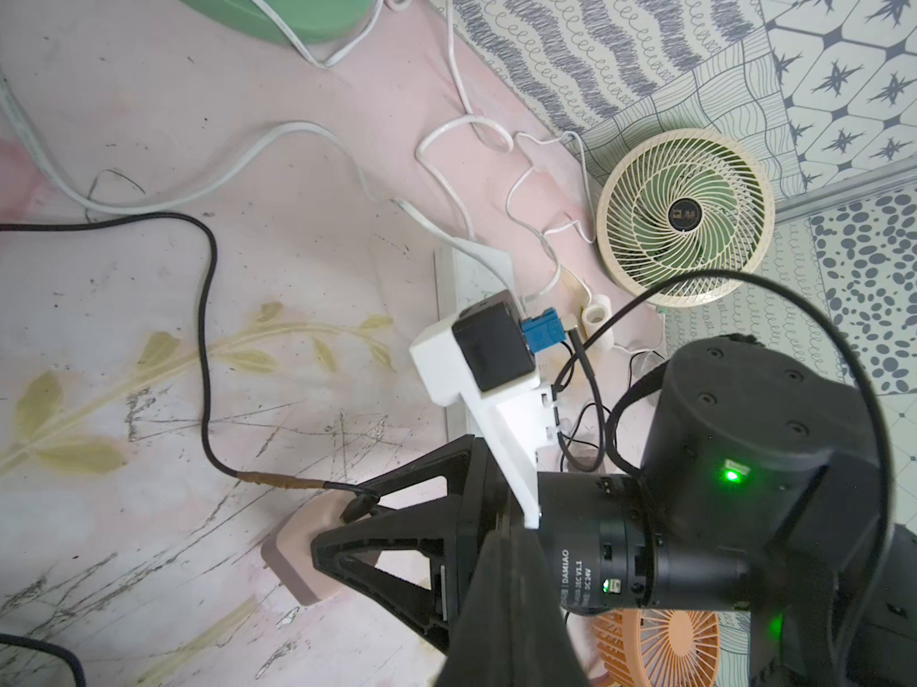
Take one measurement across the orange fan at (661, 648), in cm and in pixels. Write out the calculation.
Physical size: about 13.1 cm
Opposite edges: (597, 648), (718, 648)
Size in pixels = 718 - 597 = 121 px
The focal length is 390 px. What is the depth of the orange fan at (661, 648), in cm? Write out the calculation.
Distance = focal length * physical size / size in pixels = 390 * 13.1 / 121 = 42.2 cm
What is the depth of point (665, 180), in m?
0.555
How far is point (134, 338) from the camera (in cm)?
20.2
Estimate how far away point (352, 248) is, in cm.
29.9
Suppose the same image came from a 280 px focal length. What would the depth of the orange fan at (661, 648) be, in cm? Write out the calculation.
Distance = focal length * physical size / size in pixels = 280 * 13.1 / 121 = 30.3 cm
